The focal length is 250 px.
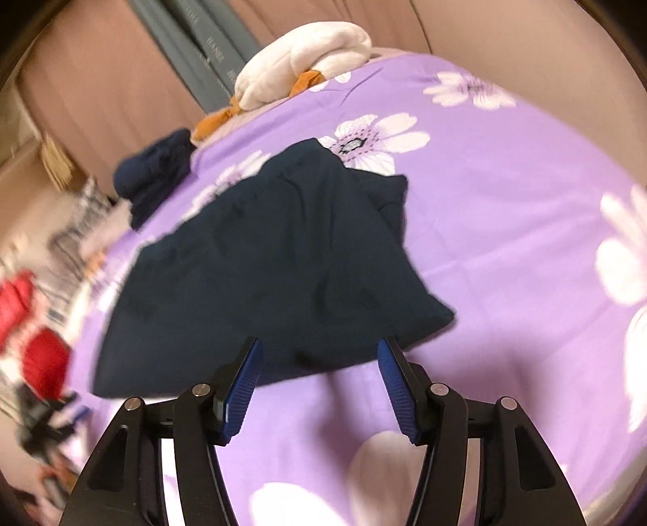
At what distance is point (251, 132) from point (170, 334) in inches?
22.27

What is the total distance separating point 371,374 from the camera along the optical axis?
150 millimetres

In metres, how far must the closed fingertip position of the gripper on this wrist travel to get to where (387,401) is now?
0.055

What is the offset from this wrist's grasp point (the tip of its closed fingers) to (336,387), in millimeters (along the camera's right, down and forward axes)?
(8, 37, 25)

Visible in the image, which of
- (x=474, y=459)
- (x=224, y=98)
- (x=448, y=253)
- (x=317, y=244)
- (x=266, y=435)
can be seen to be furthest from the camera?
(x=224, y=98)

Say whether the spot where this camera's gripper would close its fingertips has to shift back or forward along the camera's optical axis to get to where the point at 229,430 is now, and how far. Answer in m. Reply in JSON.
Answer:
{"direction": "back", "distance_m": 0.065}

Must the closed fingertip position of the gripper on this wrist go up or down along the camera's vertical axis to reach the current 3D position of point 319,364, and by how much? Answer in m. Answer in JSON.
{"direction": "down", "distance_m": 0.022}

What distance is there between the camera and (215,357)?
19.0 cm

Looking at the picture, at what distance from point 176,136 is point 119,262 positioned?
45.0 cm

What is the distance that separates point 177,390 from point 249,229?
18.7 cm

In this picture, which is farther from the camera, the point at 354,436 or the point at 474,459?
the point at 354,436

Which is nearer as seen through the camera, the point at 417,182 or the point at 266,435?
the point at 266,435

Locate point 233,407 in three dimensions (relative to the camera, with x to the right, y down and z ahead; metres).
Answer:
(-0.030, 0.043, 0.071)

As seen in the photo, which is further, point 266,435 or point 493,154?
point 493,154

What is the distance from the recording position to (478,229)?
17.3cm

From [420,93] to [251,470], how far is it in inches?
24.94

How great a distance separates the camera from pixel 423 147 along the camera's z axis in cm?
26.8

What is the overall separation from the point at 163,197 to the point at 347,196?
679 mm

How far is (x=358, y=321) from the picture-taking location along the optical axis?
0.157 meters

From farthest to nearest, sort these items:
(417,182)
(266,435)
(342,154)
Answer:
(342,154)
(417,182)
(266,435)

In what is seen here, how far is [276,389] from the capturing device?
0.562 ft

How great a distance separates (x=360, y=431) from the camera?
5.14 inches

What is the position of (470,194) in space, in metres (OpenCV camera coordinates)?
(0.139, -0.077, 0.195)

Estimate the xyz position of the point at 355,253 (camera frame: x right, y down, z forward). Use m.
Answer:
(0.023, -0.017, 0.176)

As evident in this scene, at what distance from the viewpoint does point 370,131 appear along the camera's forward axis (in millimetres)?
350

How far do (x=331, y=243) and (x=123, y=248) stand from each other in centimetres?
87.0

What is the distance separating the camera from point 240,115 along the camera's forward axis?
25.96 inches
